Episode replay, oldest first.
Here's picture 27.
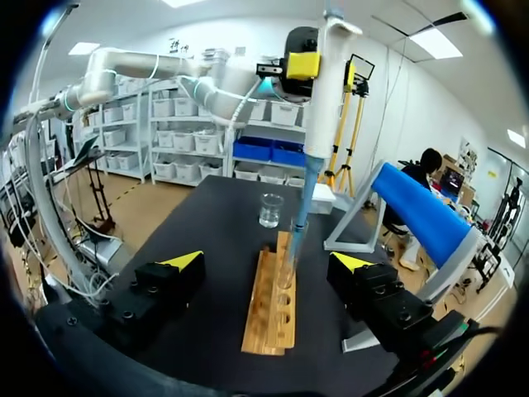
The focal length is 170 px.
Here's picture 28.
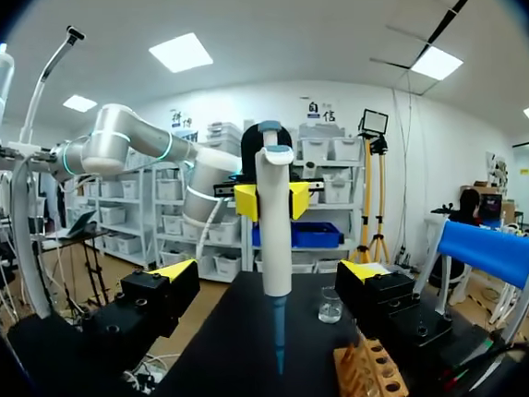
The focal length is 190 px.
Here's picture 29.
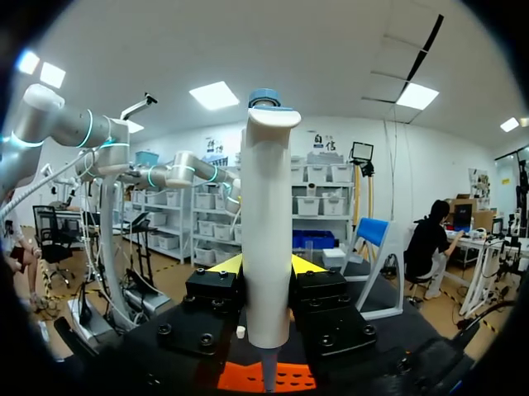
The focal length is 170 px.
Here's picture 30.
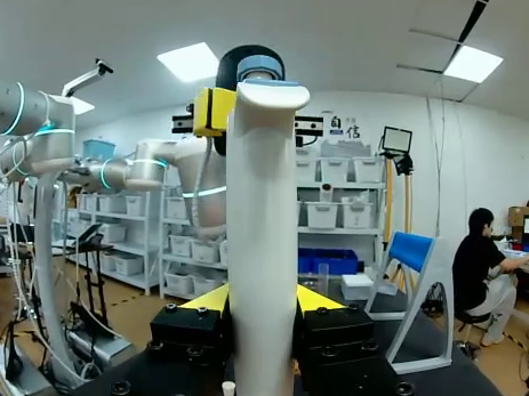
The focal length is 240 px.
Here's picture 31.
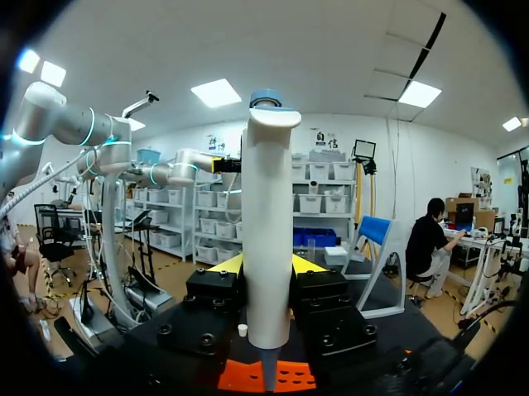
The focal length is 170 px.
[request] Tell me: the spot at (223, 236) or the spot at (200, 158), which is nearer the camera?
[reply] spot at (200, 158)
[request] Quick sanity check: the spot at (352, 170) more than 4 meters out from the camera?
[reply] no
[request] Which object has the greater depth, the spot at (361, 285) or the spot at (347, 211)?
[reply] spot at (347, 211)
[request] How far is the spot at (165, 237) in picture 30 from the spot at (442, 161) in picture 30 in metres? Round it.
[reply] 3.64
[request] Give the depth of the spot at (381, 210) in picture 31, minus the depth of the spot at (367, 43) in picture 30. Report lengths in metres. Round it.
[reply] 0.56
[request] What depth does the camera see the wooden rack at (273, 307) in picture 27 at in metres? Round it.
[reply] 0.21
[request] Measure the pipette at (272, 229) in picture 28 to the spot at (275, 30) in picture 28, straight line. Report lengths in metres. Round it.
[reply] 2.06
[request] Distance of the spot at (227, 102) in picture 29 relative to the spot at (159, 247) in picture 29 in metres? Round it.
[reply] 2.89
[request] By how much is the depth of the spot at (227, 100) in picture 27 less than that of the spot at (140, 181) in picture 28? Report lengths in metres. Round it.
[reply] 1.73
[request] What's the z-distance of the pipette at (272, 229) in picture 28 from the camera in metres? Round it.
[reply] 0.14
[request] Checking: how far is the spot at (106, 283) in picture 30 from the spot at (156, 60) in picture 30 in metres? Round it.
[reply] 2.89
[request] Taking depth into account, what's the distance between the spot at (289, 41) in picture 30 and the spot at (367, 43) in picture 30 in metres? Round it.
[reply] 0.74
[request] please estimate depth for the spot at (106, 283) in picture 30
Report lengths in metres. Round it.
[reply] 2.62
